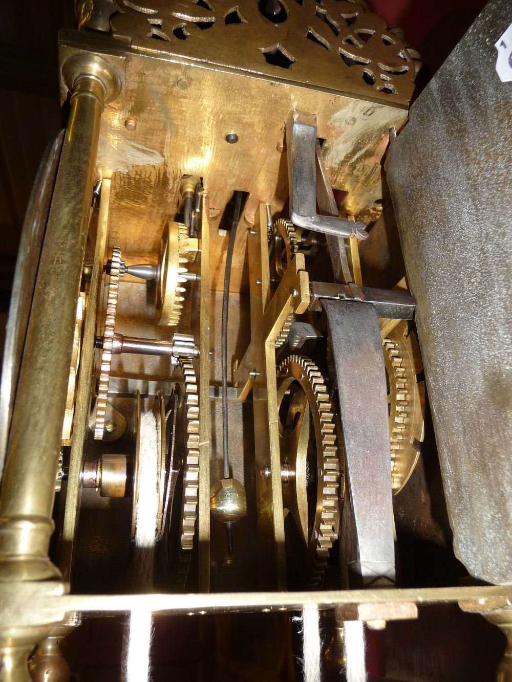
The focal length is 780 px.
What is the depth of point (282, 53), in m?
0.305
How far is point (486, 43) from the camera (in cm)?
26.4
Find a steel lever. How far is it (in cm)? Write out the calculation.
Location: (308, 180)
Edge pixels: (290, 114), (328, 234)
Size in pixels = √((328 − 290)² + (234 − 114)²) = 126 px
True size ≈ 4.9 cm
Depth = focal length × true size ÷ size in pixels = 780 × 4.9 ÷ 126 = 30.3 cm
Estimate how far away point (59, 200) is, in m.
0.255
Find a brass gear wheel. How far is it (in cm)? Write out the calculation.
Location: (300, 458)
Edge pixels: (298, 355), (320, 580)
Size in pixels = √((320 − 298)² + (580 − 355)²) = 226 px
True size ≈ 8.5 cm
Depth = focal length × true size ÷ size in pixels = 780 × 8.5 ÷ 226 = 29.3 cm
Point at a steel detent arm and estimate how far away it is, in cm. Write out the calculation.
Location: (363, 438)
Edge pixels: (353, 301), (376, 584)
Size in pixels = √((376 − 353)² + (584 − 301)²) = 284 px
True size ≈ 9.6 cm
Depth = focal length × true size ÷ size in pixels = 780 × 9.6 ÷ 284 = 26.4 cm
